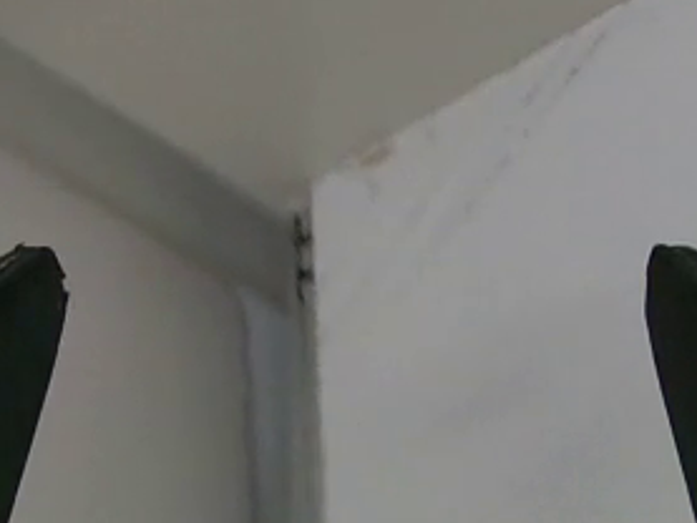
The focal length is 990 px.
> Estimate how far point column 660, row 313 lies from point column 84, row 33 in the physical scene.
47.5 centimetres.
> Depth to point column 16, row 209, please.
60.2 centimetres.
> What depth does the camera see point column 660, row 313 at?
14.2 centimetres.
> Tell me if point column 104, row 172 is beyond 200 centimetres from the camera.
No.
